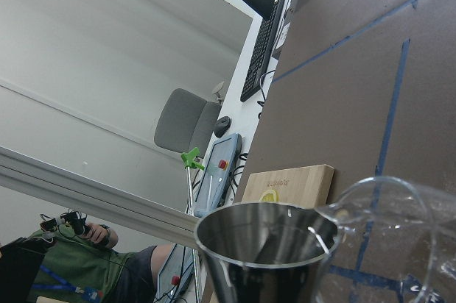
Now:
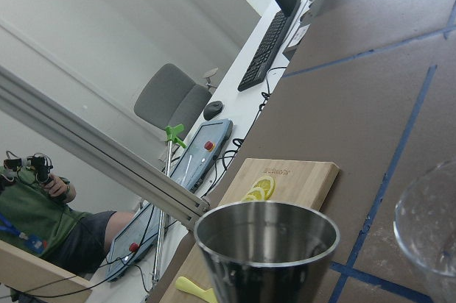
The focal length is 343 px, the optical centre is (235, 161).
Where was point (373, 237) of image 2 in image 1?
[375, 237]
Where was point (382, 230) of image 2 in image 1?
[382, 228]
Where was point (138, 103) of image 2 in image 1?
[157, 134]
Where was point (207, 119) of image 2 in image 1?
[218, 137]
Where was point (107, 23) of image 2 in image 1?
[113, 67]
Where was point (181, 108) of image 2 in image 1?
[198, 129]
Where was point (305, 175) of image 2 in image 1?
[303, 182]
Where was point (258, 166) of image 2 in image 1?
[261, 181]
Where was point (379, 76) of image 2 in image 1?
[357, 62]
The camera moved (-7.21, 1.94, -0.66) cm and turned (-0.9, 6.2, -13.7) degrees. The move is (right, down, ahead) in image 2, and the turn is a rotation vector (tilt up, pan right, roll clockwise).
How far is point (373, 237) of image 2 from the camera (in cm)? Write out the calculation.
In image 1: (375, 237)
Lens distortion: small
With the camera's turn undone = (375, 237) rotated by (0.9, -6.2, 13.7) degrees = (313, 254)
Parallax in x = 313 - 373 = -60 px
Pixels from centre = 313 - 235 = 78 px
Depth = (focal length * move right - pixels from centre * move ahead) / parallax = (343 * (-7.21) - 78 * (-0.66)) / (-60) = (-2473.03 - (-51.48)) / (-60) = -2421.55 / (-60) = 40.4 cm
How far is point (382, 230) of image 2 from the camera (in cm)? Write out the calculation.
In image 1: (382, 228)
Lens distortion: small
With the camera's turn undone = (382, 228) rotated by (0.9, -6.2, 13.7) degrees = (321, 247)
Parallax in x = 321 - 382 = -61 px
Pixels from centre = 321 - 235 = 86 px
Depth = (focal length * move right - pixels from centre * move ahead) / parallax = (343 * (-7.21) - 86 * (-0.66)) / (-61) = (-2473.03 - (-56.76)) / (-61) = -2416.27 / (-61) = 39.6 cm
